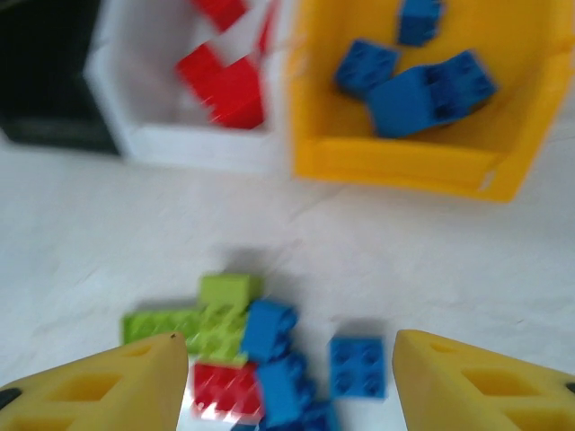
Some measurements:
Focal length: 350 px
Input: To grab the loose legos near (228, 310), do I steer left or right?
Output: Left.
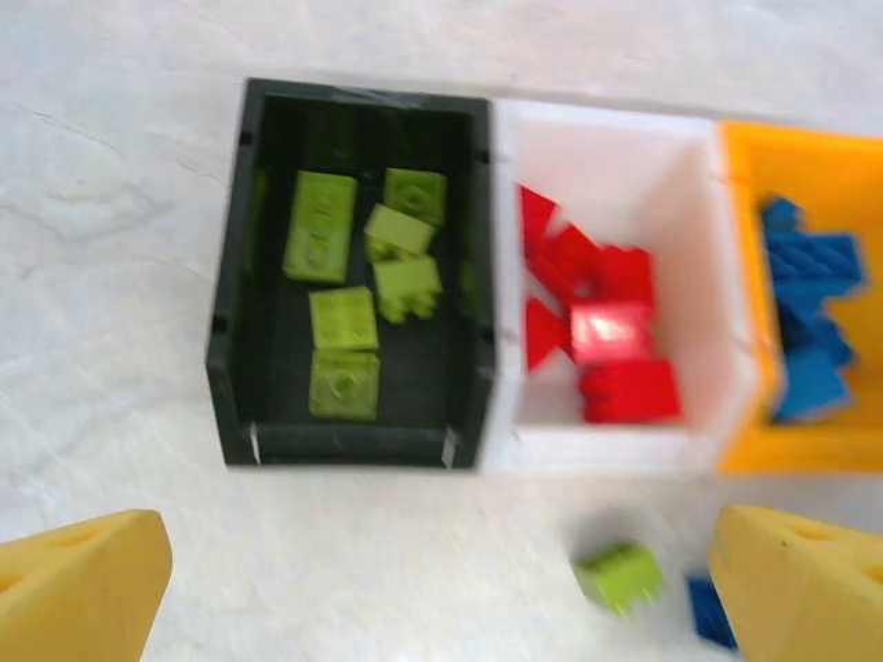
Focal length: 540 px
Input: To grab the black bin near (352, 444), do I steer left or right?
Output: Left.
